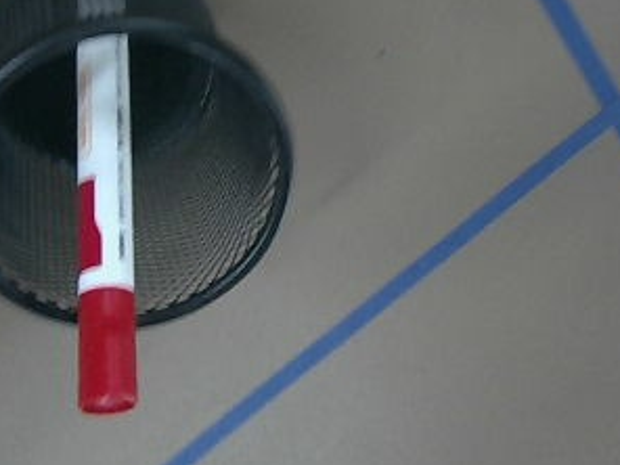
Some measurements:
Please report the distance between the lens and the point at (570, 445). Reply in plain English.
51.1 cm, roughly.
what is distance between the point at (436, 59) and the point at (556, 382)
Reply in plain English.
Looks like 18.6 cm.
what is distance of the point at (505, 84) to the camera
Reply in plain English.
Roughly 41.6 cm.
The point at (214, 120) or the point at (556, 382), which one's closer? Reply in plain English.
The closer one is the point at (214, 120).
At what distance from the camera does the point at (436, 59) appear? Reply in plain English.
Approximately 40.1 cm.
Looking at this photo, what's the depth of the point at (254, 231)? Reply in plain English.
Estimated at 34.6 cm.
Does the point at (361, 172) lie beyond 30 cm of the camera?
yes
